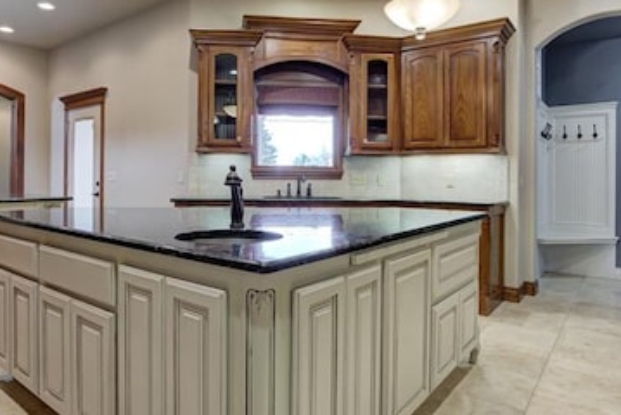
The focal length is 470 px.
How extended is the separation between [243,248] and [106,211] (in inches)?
54.4

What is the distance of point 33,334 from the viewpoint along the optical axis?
2011mm

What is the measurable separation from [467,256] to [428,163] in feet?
8.21

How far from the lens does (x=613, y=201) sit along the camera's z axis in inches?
220

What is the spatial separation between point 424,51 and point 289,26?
53.3 inches

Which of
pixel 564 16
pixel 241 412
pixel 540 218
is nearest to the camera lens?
pixel 241 412

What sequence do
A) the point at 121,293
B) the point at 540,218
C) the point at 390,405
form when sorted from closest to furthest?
the point at 121,293
the point at 390,405
the point at 540,218

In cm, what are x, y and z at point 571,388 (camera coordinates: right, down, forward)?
(137, 95, 273)

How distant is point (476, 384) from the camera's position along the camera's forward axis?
2734mm

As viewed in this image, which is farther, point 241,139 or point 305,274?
point 241,139

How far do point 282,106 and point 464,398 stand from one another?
3.34 meters

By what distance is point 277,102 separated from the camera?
491cm

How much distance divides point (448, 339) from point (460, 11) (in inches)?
137

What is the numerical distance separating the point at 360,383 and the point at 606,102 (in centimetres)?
531

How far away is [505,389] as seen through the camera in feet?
8.78

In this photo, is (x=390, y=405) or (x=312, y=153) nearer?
(x=390, y=405)

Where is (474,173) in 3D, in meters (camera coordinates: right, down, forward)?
(1.57, -0.35, 4.74)

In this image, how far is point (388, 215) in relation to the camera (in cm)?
267

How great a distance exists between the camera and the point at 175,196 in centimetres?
496

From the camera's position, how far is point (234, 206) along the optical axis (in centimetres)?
204

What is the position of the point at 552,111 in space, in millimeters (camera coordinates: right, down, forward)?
(2840, -1167, 5824)

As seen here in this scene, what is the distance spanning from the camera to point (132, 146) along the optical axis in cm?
534

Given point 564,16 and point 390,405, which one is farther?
point 564,16
